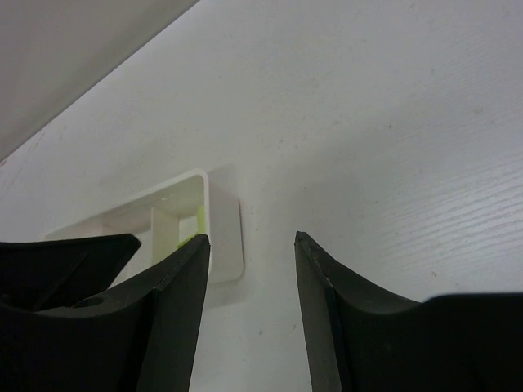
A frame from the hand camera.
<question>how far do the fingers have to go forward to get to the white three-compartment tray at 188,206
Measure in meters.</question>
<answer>0.127 m.</answer>
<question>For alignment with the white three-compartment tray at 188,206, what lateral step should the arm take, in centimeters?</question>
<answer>Left 7.1 cm.</answer>
